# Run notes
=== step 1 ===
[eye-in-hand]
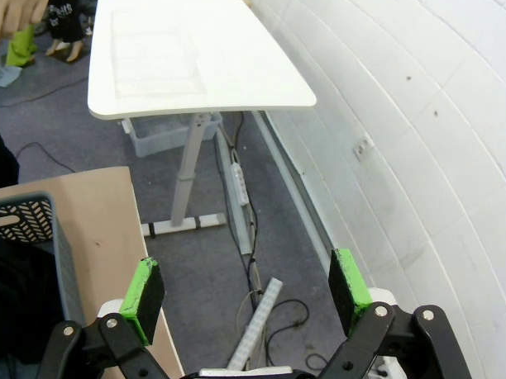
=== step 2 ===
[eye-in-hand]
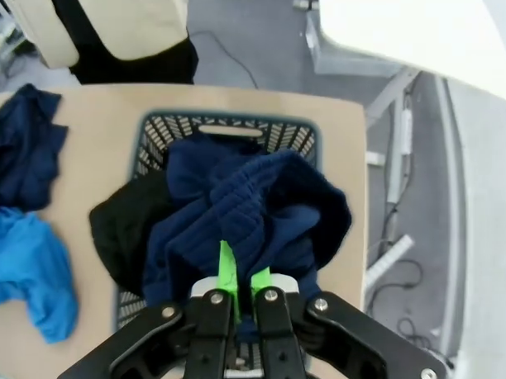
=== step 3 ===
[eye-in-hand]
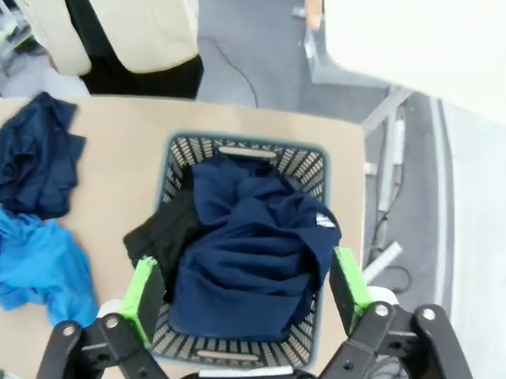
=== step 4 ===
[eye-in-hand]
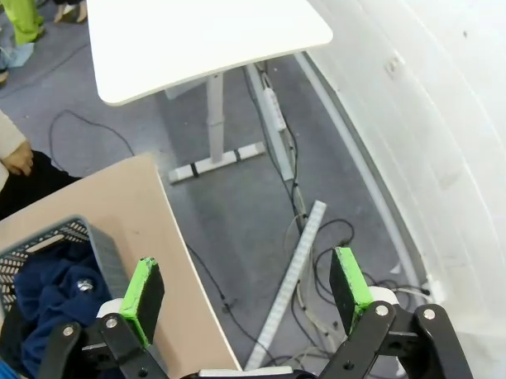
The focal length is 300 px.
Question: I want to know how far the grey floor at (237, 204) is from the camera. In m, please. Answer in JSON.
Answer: {"answer_m": 1.48}

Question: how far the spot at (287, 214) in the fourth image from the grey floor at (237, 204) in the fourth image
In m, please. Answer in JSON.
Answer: {"answer_m": 0.25}

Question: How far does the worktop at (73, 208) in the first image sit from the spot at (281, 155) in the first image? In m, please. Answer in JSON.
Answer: {"answer_m": 1.56}

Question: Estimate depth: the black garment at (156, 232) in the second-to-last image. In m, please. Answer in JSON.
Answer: {"answer_m": 0.34}

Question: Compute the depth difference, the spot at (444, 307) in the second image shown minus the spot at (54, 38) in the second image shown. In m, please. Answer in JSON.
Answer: {"answer_m": 0.76}

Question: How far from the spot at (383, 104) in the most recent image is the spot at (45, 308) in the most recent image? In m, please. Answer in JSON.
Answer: {"answer_m": 1.46}

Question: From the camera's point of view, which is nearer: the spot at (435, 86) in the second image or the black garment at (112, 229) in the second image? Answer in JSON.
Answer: {"answer": "black garment at (112, 229) in the second image"}

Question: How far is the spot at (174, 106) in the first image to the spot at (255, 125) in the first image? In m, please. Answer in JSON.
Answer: {"answer_m": 1.41}

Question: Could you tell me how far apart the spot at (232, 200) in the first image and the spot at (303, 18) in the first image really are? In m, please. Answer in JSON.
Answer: {"answer_m": 1.11}

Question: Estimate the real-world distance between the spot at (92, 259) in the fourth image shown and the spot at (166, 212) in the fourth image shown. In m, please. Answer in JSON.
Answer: {"answer_m": 0.16}

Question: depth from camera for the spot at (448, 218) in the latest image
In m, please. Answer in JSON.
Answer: {"answer_m": 1.14}

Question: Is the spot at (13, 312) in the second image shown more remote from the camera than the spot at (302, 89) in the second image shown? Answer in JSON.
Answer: {"answer": false}

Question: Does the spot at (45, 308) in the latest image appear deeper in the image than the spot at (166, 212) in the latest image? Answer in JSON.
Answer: {"answer": false}

